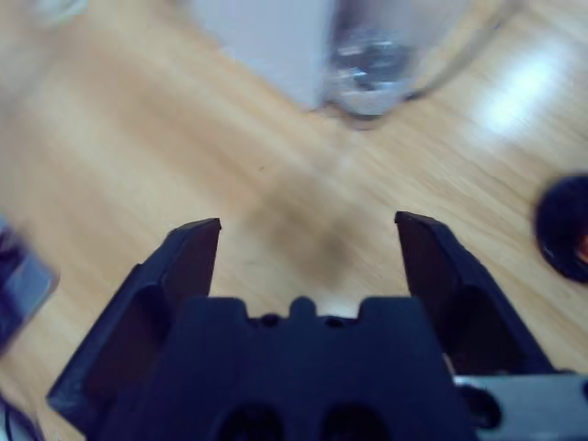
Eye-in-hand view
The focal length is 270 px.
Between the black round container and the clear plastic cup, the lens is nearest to the clear plastic cup.
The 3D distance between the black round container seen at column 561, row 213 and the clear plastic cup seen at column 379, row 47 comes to 22 centimeters.
